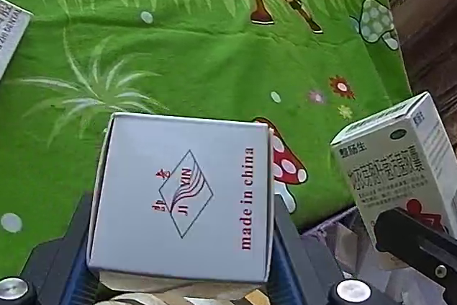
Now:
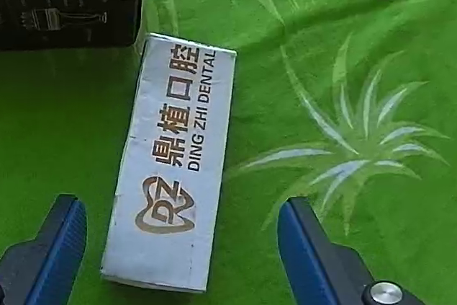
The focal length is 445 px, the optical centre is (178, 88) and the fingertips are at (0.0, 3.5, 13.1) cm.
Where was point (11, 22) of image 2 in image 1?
out of view
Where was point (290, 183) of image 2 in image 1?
[47, 97]
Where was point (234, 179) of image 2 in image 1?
[13, 84]
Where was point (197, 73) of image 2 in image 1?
[7, 17]
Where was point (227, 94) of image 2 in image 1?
[20, 31]
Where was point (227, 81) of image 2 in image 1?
[22, 26]
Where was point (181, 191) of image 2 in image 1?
out of view
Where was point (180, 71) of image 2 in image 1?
out of view
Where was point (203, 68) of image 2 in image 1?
[11, 16]
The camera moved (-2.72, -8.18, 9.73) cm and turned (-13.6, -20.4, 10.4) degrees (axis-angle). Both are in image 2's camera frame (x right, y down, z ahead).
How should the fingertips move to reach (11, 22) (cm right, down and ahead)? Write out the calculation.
In image 1: out of view, so can't triangulate
Depth ~ 13.8 cm
Right of the camera ~ -5.5 cm
Down from the camera ~ -2.2 cm
From the fingertips = (right, down, depth) - fingertips = (-5.5, -2.2, 13.8) - (0.0, 3.5, 13.1) = (-5.5, -5.7, 0.7) cm
Between the fingers? no
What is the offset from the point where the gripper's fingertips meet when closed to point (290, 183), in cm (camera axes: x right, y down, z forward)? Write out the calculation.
In image 1: (47, 97)
Lens distortion: small
With the camera's turn undone = (47, 97) rotated by (13.6, 20.4, -10.4) degrees = (202, 0)
Parallax in y = 0 - 183 = -183 px
Pixels from centre = 0 - 88 = -88 px
Depth = (focal length * move down - pixels from centre * move ahead) / parallax = (445 * (-8.18) - (-88) * 9.73) / (-183) = (-3640.1 - (-856.24)) / (-183) = -2783.86 / (-183) = 15.2 cm
Right of the camera ~ 4.0 cm
Down from the camera ~ 3.4 cm
From the fingertips = (right, down, depth) - fingertips = (4.0, 3.4, 15.2) - (0.0, 3.5, 13.1) = (4.0, -0.1, 2.1) cm
Between the fingers? no
